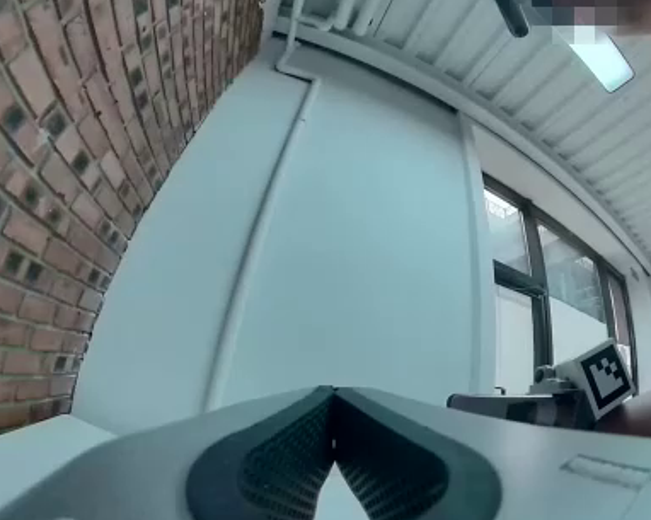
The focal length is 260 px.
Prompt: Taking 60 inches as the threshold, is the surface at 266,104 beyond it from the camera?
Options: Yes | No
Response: No

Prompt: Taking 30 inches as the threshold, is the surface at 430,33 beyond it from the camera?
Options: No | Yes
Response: Yes

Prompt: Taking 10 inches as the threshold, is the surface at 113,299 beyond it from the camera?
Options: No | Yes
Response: Yes

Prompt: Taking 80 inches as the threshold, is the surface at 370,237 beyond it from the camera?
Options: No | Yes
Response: No

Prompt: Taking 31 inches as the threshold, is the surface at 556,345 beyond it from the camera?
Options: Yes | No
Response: Yes

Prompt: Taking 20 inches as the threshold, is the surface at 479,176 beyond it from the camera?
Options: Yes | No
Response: Yes

